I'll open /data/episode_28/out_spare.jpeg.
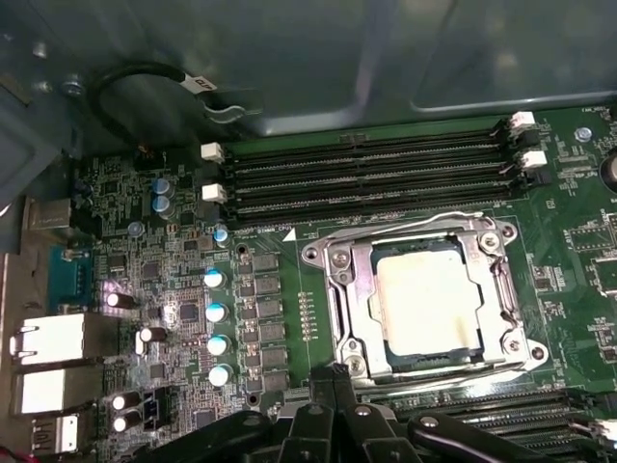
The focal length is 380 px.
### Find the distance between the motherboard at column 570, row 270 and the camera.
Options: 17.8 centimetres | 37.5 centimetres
17.8 centimetres

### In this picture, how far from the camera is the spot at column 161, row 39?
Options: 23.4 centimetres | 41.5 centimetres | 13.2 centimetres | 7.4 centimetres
13.2 centimetres

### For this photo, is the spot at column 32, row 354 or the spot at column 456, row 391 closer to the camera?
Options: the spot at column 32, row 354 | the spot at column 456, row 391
the spot at column 32, row 354

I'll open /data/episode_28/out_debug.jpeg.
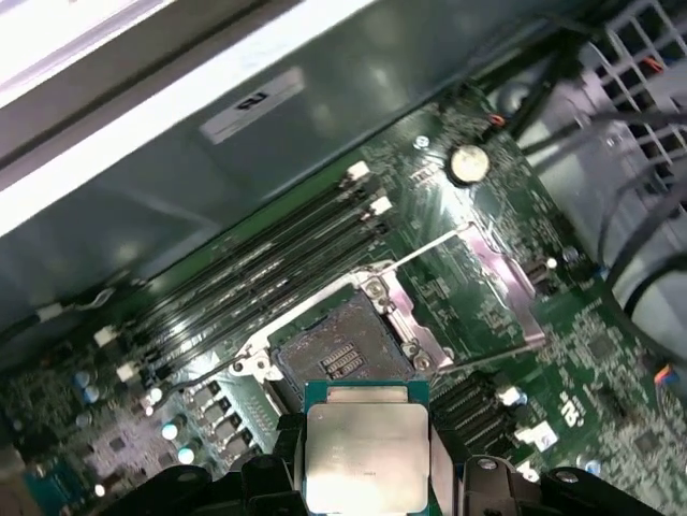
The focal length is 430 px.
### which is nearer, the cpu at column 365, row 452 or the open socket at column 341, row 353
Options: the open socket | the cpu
the cpu

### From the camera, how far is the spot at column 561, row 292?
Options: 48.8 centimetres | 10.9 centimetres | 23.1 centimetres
23.1 centimetres

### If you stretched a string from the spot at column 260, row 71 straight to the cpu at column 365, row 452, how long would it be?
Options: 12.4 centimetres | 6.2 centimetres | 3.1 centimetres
12.4 centimetres

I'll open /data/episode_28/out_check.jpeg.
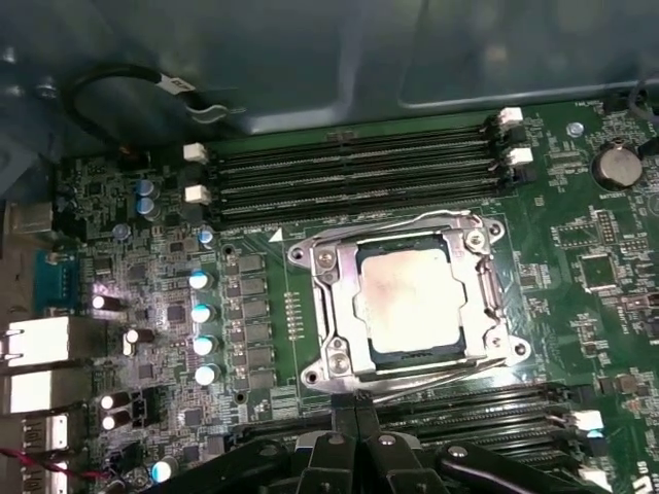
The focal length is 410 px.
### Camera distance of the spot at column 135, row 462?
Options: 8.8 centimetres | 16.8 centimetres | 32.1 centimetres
16.8 centimetres

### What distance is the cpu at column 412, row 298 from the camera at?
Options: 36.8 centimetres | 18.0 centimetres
18.0 centimetres

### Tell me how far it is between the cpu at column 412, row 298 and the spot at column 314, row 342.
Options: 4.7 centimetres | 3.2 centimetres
4.7 centimetres

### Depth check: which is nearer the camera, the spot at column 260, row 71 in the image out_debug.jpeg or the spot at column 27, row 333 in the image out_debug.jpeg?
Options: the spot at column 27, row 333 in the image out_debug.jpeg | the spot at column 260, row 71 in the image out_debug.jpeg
the spot at column 260, row 71 in the image out_debug.jpeg

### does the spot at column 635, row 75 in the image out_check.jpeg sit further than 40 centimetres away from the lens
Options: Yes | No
No

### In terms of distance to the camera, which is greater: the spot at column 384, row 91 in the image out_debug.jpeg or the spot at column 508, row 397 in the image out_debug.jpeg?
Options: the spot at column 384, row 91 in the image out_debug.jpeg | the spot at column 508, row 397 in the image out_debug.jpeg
the spot at column 508, row 397 in the image out_debug.jpeg

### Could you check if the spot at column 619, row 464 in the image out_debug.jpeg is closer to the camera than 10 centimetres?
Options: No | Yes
No

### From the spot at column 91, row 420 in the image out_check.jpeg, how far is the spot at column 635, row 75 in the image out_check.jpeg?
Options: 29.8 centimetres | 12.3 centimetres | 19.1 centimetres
29.8 centimetres

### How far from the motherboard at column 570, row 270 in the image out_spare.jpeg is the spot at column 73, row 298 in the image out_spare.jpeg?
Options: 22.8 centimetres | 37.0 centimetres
22.8 centimetres

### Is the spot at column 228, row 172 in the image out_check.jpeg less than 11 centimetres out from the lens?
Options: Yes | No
No

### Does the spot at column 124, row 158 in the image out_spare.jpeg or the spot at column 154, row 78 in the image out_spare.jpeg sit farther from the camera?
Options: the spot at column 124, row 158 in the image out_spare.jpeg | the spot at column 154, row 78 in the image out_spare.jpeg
the spot at column 124, row 158 in the image out_spare.jpeg

